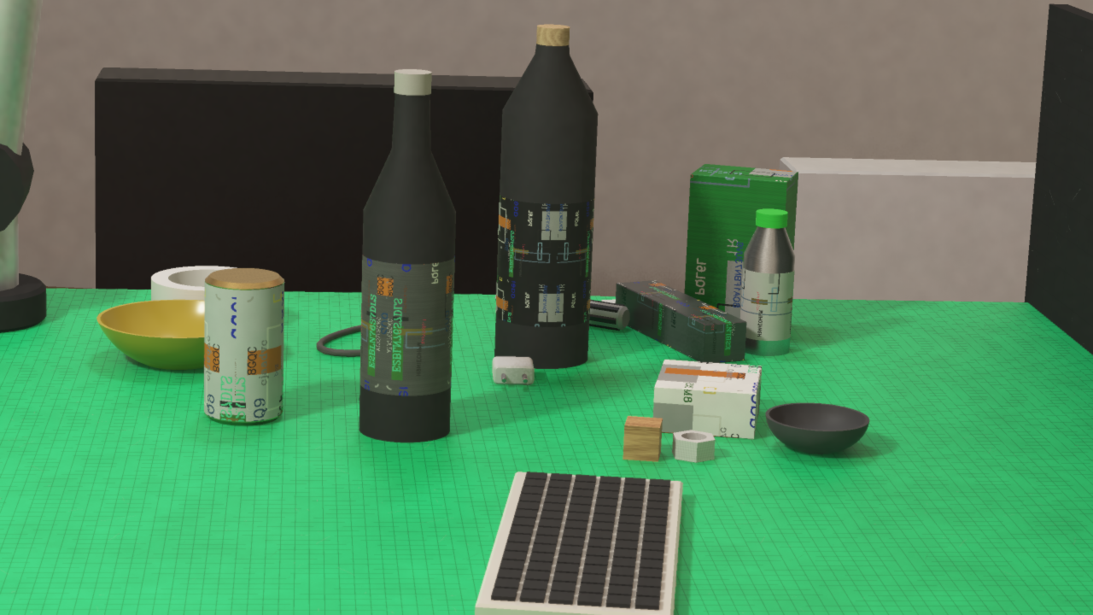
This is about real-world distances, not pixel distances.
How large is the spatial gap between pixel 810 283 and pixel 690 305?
45.63 inches

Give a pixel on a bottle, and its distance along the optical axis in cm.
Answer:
(768,285), 233.3 cm

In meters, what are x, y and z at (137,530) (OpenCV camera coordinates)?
(-0.296, 0.161, 1.779)

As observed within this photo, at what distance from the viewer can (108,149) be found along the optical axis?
3653 mm

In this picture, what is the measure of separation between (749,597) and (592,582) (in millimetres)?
114

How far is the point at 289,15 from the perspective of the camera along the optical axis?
515.7cm

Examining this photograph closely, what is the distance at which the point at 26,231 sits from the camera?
529.3cm

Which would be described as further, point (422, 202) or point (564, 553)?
point (422, 202)

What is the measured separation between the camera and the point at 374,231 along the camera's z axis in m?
1.992

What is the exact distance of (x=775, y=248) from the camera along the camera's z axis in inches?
91.70

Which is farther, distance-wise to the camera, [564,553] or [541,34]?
[541,34]

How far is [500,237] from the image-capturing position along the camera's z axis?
2271 mm

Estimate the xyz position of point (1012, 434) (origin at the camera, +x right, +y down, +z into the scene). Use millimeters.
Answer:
(400, 109, 2113)

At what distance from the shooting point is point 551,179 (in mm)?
2229

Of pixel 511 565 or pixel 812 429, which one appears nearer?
pixel 511 565

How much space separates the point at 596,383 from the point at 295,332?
0.323 metres

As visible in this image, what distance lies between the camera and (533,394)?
218.3 cm

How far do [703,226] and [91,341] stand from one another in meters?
0.601
